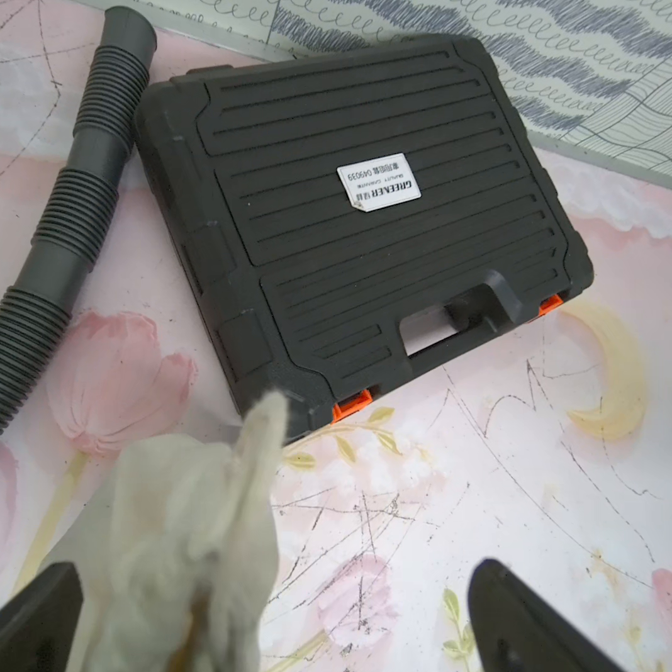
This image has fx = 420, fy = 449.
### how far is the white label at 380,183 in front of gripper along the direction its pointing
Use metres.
0.312 metres.

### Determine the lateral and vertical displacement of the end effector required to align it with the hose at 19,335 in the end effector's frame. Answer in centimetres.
17.4 centimetres to the left, then 3.7 centimetres down.

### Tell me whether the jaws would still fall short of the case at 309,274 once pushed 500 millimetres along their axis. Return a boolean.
False

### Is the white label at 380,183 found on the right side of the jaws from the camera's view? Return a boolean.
True

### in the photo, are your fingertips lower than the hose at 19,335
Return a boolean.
True.

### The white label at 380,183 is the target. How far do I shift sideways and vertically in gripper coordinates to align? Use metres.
0.089 metres to the right, then 0.041 metres up.

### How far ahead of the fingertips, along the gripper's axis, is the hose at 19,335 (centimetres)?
19.9 centimetres.

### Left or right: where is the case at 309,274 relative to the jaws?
Right.

